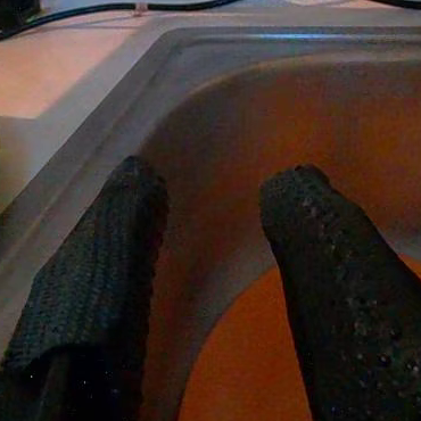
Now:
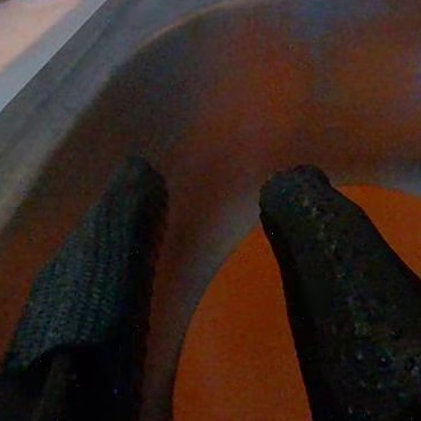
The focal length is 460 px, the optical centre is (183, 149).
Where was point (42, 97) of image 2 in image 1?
[95, 141]
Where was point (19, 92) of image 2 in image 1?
[72, 133]
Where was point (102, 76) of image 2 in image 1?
[149, 126]
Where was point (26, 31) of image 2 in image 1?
[72, 66]
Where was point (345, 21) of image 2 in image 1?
[370, 93]
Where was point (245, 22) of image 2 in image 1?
[278, 83]
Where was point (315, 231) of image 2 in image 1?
on the gripper
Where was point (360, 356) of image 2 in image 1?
on the gripper
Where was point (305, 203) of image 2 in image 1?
on the gripper
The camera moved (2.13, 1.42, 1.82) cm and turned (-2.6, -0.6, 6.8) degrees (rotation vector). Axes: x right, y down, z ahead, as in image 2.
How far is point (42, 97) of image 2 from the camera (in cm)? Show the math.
In image 1: (95, 141)
Lens distortion: small
Corrected for the turn = (95, 141) rotated by (2.6, 0.6, -6.8) degrees = (98, 130)
Shift in x = 98 - 42 = 56 px
Pixels from centre = 98 - 183 = -85 px
Depth = (focal length * move right - pixels from centre * move ahead) / shift = (460 * 2.13 - (-85) * 1.82) / 56 = (979.8 - (-154.7)) / 56 = 1134.5 / 56 = 20.3 cm
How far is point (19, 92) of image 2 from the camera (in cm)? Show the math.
In image 1: (72, 133)
Lens distortion: small
Corrected for the turn = (72, 133) rotated by (2.6, 0.6, -6.8) degrees = (75, 125)
Shift in x = 75 - 19 = 56 px
Pixels from centre = 75 - 183 = -108 px
Depth = (focal length * move right - pixels from centre * move ahead) / shift = (460 * 2.13 - (-108) * 1.82) / 56 = (979.8 - (-196.56)) / 56 = 1176.36 / 56 = 21.0 cm
